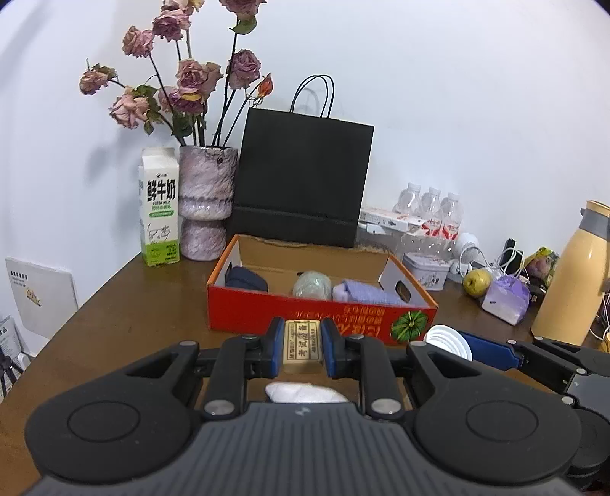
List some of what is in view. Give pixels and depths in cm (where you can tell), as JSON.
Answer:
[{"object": "cream-yellow thermos jug", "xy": [568, 279]}, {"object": "crumpled white cloth", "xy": [303, 393], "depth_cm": 26.9}, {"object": "shallow red cardboard box", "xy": [267, 309]}, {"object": "white-and-green milk carton", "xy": [159, 208], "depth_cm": 49.7}, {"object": "small beige eraser block", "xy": [302, 345], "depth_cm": 12.6}, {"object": "folded lilac cloth", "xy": [366, 294], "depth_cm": 41.0}]

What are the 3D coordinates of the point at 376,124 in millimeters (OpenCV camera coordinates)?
(175, -309, 615)

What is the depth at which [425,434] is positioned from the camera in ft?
0.15

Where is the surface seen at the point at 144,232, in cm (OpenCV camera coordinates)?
(-31.0, -4.3, 49.3)

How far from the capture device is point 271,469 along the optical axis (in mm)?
40

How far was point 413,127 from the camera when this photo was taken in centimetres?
61.8

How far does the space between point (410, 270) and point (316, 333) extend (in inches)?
21.12

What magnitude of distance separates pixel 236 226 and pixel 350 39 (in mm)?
523

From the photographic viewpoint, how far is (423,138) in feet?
2.06

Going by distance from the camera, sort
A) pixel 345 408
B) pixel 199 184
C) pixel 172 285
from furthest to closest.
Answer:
pixel 199 184, pixel 172 285, pixel 345 408

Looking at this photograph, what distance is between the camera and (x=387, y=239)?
598 millimetres

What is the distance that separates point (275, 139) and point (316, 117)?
9.1 cm

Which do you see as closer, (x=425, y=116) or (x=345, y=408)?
(x=345, y=408)

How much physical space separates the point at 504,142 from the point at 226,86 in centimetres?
75.3

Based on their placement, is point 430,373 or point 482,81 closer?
point 430,373

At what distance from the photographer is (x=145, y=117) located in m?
0.41

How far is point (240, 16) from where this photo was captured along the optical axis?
0.31 metres

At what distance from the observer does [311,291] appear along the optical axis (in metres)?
0.43
